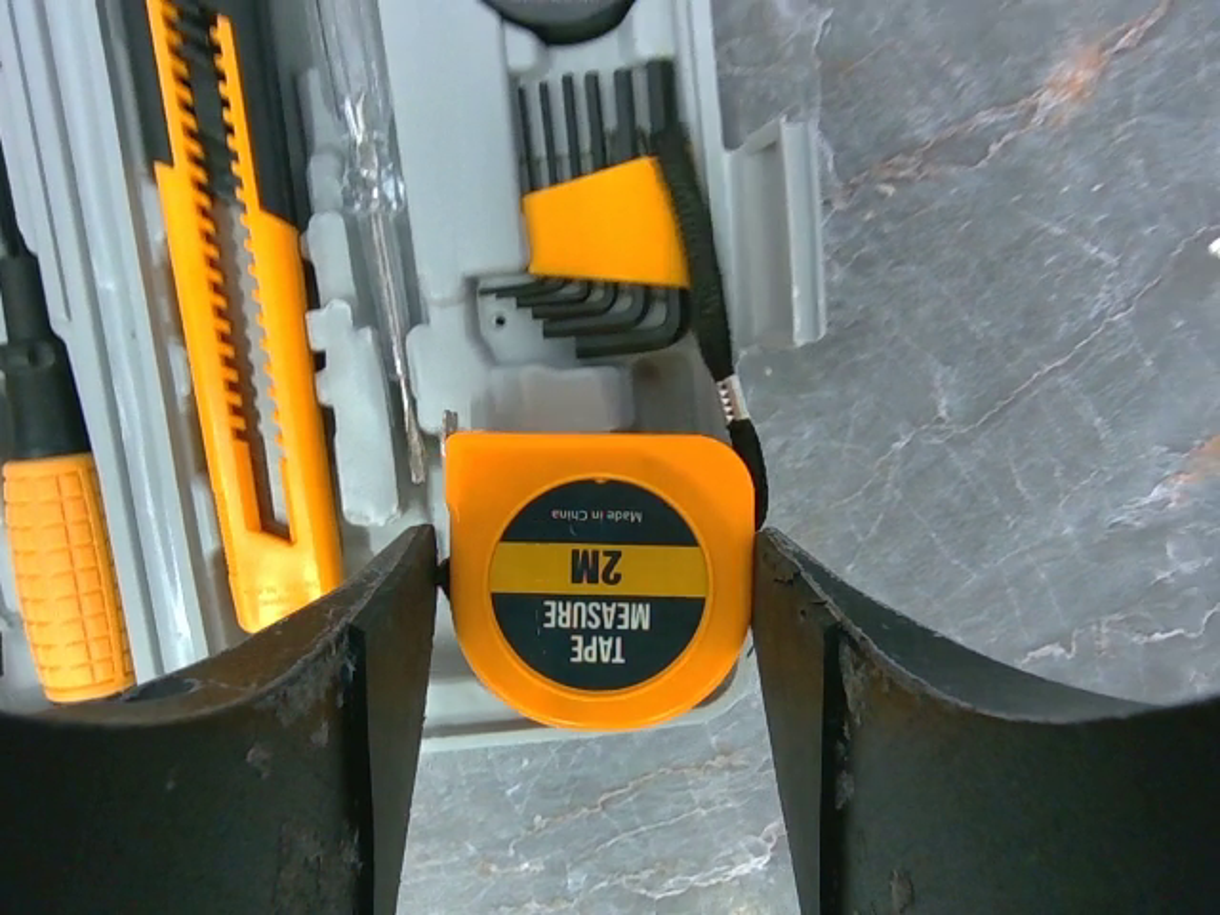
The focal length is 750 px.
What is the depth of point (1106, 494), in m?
0.188
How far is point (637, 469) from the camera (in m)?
0.132
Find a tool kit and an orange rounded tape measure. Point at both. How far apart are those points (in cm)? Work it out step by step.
Tool kit: at (363, 271), depth: about 15.7 cm
Orange rounded tape measure: at (603, 551), depth: about 13.3 cm
Difference in the image plane: about 7.5 cm
Depth difference = 15.7 - 13.3 = 2.4 cm
Straight-line distance = sqrt(difference in the image plane^2 + depth difference^2) = sqrt(7.5^2 + 2.4^2) = 7.9 cm
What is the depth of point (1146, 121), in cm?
17.7
